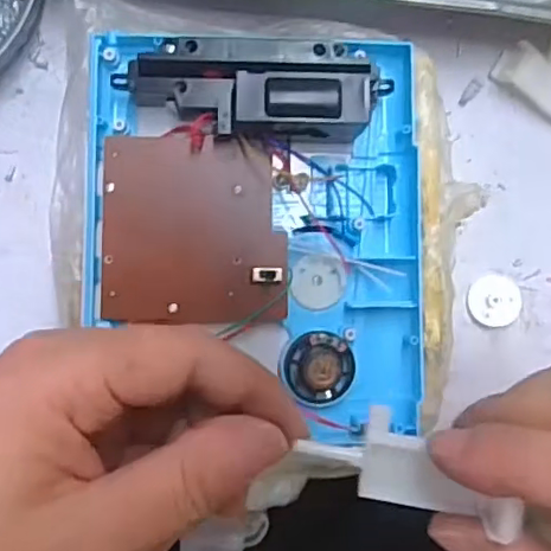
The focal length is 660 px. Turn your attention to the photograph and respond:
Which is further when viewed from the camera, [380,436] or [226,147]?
[226,147]

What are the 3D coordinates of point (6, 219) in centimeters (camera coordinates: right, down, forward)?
(-12.2, -2.6, 29.9)

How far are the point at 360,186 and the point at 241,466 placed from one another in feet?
0.46

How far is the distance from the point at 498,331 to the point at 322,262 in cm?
9.8

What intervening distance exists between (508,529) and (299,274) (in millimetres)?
132

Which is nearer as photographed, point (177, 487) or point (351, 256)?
point (177, 487)

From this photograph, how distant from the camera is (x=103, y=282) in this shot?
10.33 inches

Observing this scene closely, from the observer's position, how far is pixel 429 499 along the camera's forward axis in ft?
0.61

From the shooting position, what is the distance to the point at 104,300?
0.861 ft

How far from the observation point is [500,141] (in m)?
0.31

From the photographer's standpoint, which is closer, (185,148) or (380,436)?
(380,436)

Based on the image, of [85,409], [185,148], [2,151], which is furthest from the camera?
[2,151]

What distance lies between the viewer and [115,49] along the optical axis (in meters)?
0.26

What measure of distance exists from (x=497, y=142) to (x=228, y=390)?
0.20 metres

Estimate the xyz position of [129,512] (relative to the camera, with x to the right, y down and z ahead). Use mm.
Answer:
(-37, 60, 173)

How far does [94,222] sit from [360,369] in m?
0.12

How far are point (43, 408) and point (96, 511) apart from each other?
29 millimetres

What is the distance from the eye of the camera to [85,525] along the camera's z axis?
0.17 m

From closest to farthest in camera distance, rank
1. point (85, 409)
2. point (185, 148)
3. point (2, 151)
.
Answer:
point (85, 409), point (185, 148), point (2, 151)

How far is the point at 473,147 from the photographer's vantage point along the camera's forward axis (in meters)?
0.31

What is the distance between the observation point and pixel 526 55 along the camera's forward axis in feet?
0.99

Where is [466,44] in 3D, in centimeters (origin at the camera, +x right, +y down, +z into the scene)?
(9.1, -11.0, 31.0)

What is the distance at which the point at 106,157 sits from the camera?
0.859 feet
